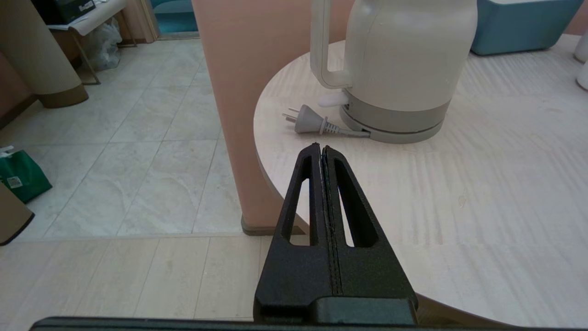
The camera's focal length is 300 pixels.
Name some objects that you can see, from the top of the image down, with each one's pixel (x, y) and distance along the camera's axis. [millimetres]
blue plastic bin: [536, 25], 481 mm
clear plastic bag: [100, 46], 1945 mm
white cup: [581, 52], 479 mm
white electric kettle: [404, 60], 295 mm
white cup: [582, 78], 430 mm
green bag: [19, 173], 1239 mm
white side table: [486, 216], 276 mm

